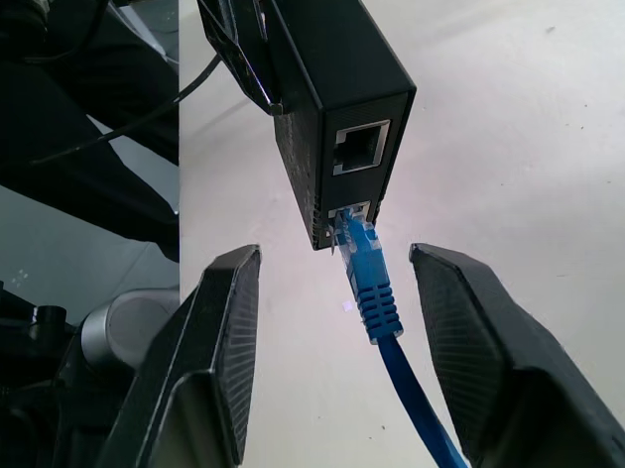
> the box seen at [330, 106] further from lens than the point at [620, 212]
No.
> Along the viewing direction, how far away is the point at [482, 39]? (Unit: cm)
23.7 cm.
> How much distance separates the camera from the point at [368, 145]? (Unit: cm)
8.6 cm.
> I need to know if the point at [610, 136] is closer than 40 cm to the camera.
Yes.
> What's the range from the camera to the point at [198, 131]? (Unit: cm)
28.2 cm.
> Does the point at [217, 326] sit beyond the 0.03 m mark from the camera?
Yes.
